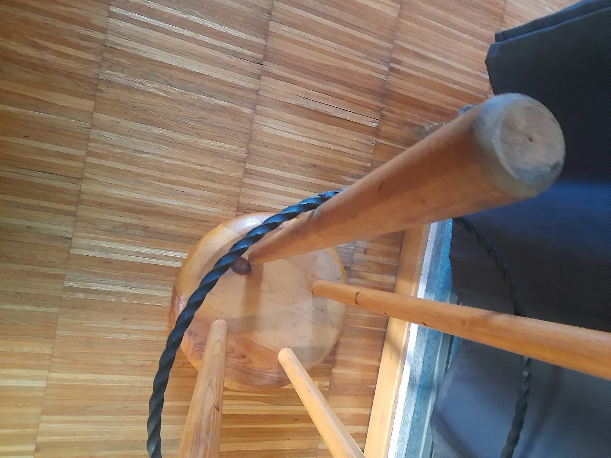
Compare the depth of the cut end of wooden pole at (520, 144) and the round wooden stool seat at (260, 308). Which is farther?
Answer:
the round wooden stool seat
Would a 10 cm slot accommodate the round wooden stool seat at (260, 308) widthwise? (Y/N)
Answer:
N
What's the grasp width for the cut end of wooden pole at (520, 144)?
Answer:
around 4.2 cm
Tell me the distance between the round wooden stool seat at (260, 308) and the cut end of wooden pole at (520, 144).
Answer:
around 57.6 cm
